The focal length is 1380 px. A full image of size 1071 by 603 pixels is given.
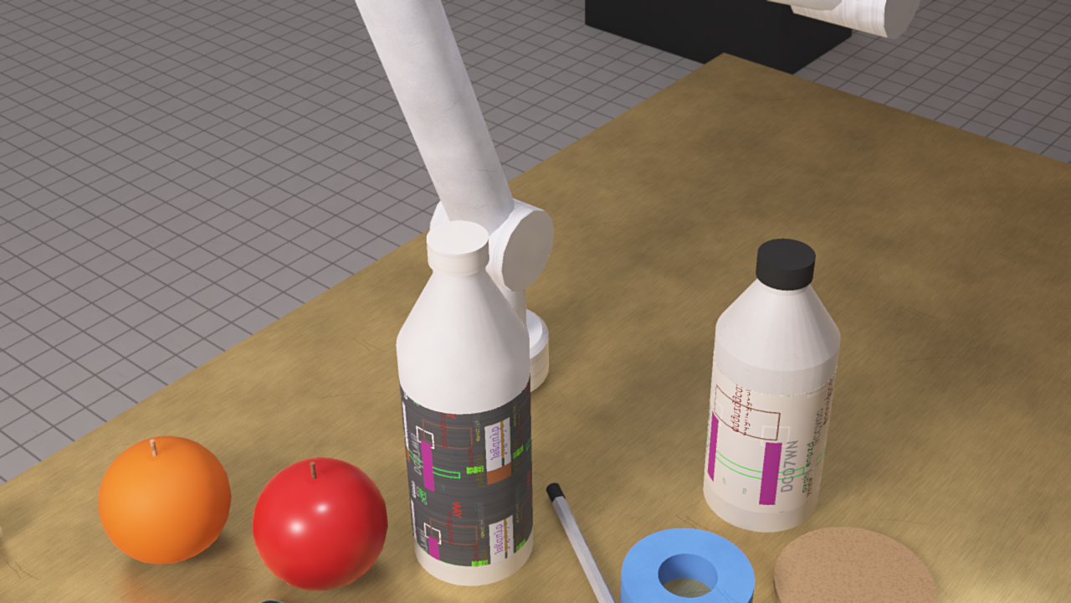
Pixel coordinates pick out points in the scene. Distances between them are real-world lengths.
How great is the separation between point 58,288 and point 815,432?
65.26 inches

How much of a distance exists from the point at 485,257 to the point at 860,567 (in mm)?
280

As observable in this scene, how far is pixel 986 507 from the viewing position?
804mm

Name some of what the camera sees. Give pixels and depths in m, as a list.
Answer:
- bottle (771, 395): 0.732 m

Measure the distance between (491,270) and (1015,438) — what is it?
340 mm

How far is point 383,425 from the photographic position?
871 mm

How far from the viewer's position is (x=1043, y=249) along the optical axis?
3.367 feet

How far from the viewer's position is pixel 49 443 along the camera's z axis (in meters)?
1.849

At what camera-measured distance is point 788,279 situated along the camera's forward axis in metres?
0.711

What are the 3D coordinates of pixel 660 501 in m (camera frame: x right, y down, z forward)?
(0.074, 0.117, 0.812)

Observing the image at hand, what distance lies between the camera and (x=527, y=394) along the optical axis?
28.01 inches

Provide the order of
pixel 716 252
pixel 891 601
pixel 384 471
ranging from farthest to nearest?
pixel 716 252
pixel 384 471
pixel 891 601

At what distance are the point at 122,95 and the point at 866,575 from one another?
88.06 inches

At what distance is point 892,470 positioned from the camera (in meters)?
0.831

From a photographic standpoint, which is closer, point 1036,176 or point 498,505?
point 498,505

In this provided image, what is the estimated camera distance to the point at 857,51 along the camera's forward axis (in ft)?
9.220

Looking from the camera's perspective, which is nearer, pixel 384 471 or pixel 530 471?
pixel 530 471

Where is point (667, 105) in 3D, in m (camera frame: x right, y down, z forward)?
(0.117, -0.173, 1.222)
